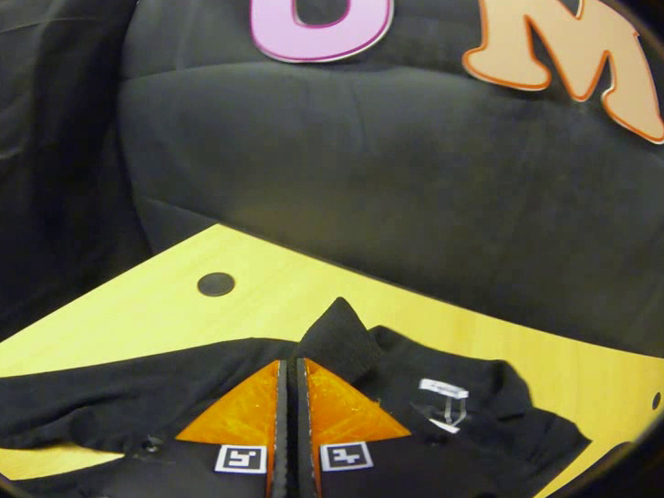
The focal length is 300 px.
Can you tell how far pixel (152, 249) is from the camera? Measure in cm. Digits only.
70.7

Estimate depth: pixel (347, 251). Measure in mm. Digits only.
479

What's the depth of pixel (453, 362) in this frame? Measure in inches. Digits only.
10.7

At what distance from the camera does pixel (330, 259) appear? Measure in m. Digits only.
0.500

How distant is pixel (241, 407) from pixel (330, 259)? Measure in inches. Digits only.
16.3

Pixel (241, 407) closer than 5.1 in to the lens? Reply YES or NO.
YES

